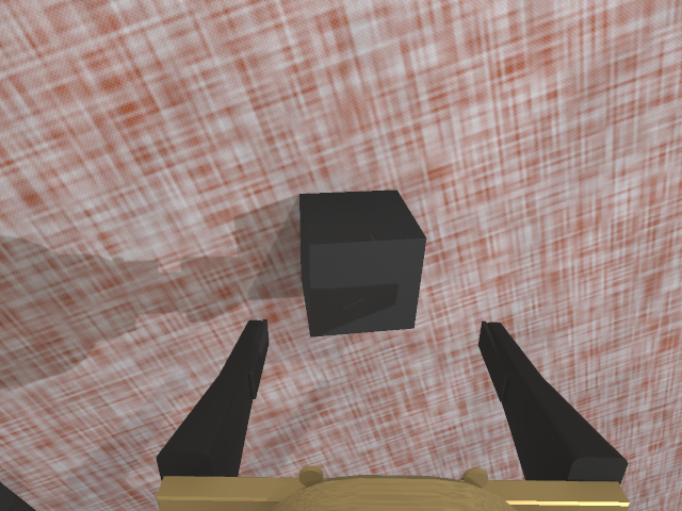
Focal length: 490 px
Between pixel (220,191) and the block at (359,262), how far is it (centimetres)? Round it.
approx. 7 centimeters
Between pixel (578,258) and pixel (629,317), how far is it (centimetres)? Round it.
approx. 7 centimeters
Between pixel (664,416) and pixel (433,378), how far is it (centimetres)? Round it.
approx. 21 centimeters
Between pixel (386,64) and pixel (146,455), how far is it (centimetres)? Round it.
approx. 27 centimeters
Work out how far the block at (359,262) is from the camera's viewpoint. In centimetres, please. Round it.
approx. 20 centimeters
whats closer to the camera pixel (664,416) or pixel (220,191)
pixel (220,191)
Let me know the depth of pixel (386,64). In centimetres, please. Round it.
approx. 20 centimeters
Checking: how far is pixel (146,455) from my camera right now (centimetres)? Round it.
approx. 31 centimeters
